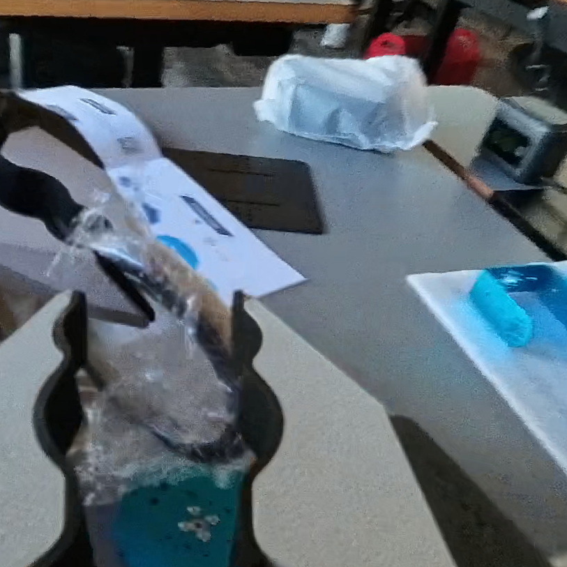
What's the distance from my viewpoint to point (504,184)? Measure in centimetres. Round it. 64
From where this photo was taken, how far away is point (221,161)? Measure in centimetres. Round it. 58
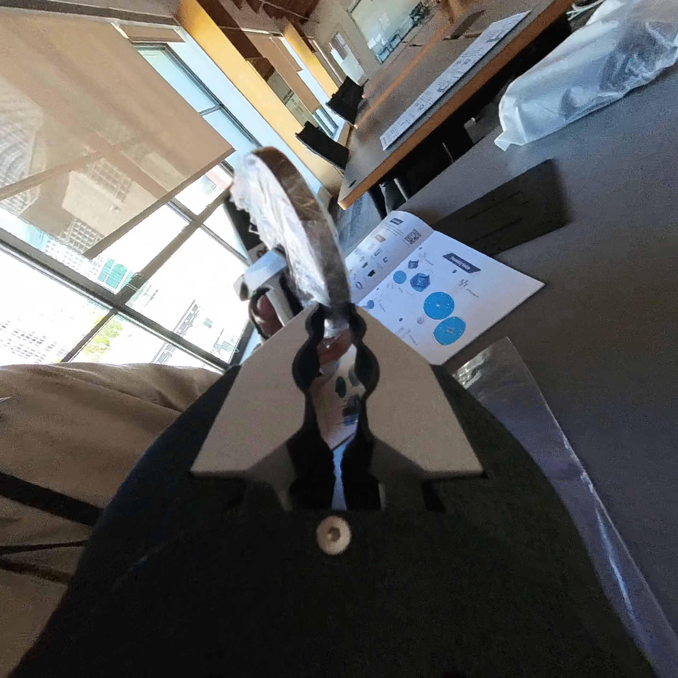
What's the distance from my viewpoint to point (171,42)? Measure in centimetres. Round it. 345
From where this photo was taken, how far away is point (13,660)? Measure in centimetres. Round it. 20
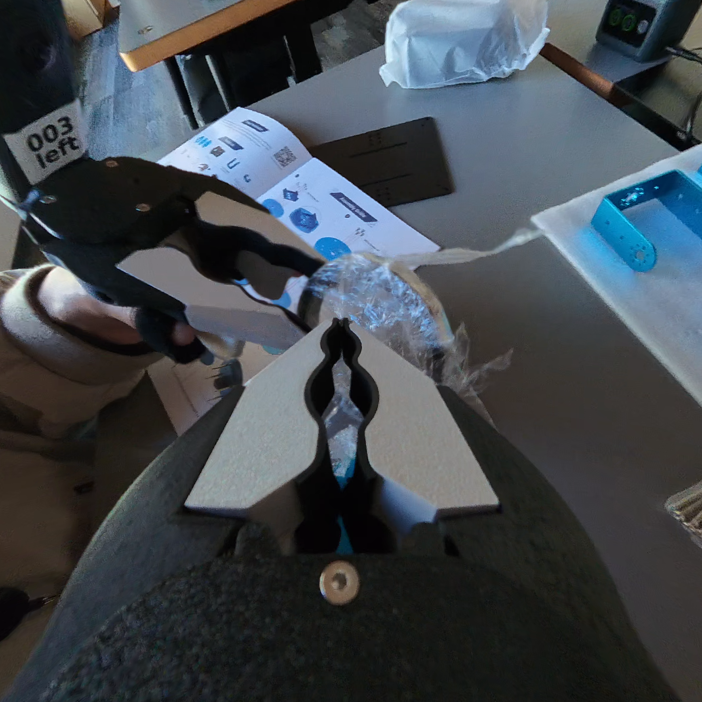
What's the distance from my viewpoint to point (549,123)? Measure in centimetres. Round it. 35
From where this photo was taken, how far away is point (101,232)? Measure in centimetres. Round it. 16
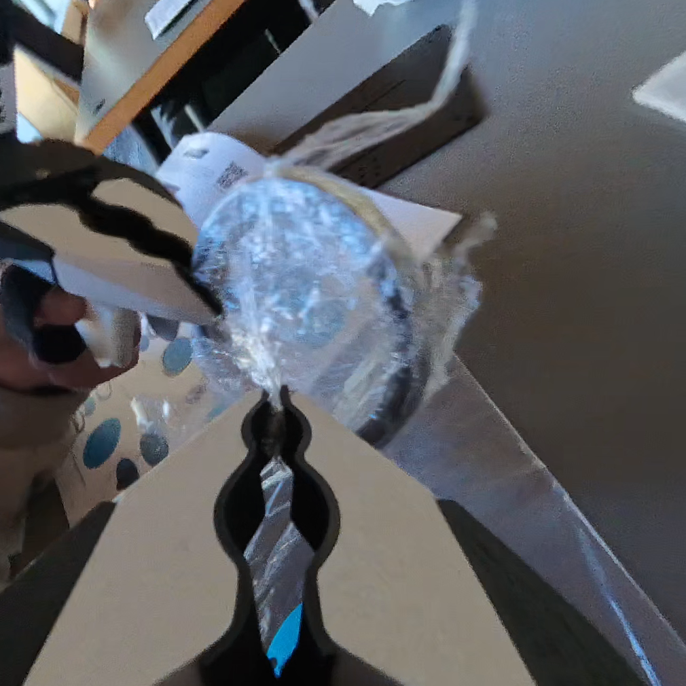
What's the distance from my viewpoint to point (217,60)? Measure in centimetres. Round it. 96
From where this photo was taken, how far away is point (640,541)? Measure in centimetres. Round it. 16
